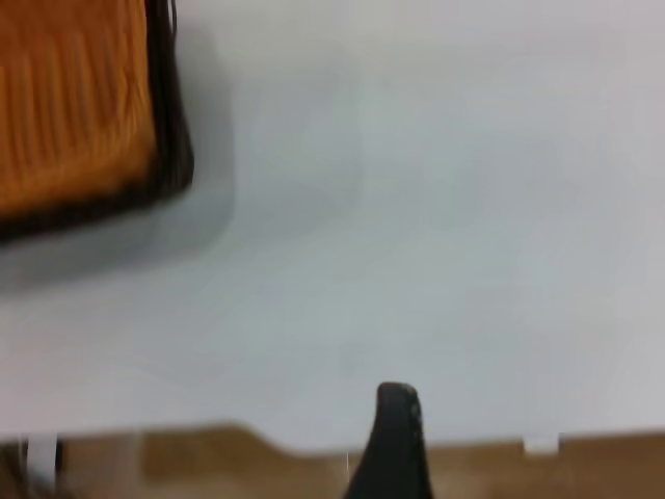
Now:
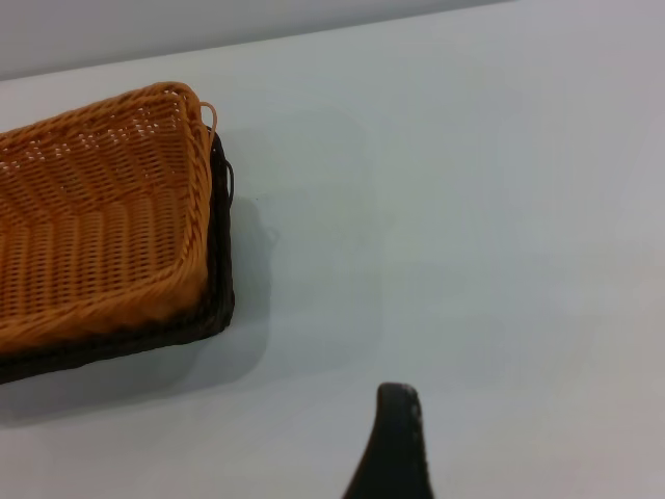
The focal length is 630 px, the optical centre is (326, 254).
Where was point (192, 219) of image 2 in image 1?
[126, 70]
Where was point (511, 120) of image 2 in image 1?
out of view
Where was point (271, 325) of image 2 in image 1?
[237, 181]
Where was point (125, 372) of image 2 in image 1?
[83, 237]
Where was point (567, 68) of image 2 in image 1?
out of view
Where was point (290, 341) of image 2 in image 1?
[259, 198]
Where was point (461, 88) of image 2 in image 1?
out of view
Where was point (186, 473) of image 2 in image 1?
[161, 339]
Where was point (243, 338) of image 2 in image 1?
[208, 196]
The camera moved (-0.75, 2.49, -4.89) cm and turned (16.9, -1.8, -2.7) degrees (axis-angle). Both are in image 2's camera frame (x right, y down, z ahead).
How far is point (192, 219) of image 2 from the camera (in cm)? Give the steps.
Same point in image 1: (126, 70)
Lens distortion: small
Corrected for the turn = (126, 70) rotated by (-16.9, 1.8, 2.7) degrees = (160, 253)
Parallax in y = 253 - 219 = 34 px
Pixels from centre = 253 - 254 = -1 px
Depth = (focal length × move down - pixels from centre × move ahead) / parallax = (630 × 2.49 - (-1) × (-4.89)) / 34 = (1568.7 - 4.89) / 34 = 1563.81 / 34 = 46.0 cm
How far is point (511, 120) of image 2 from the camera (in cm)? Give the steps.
Same point in image 1: out of view, so can't triangulate
Depth ≈ 60.8 cm
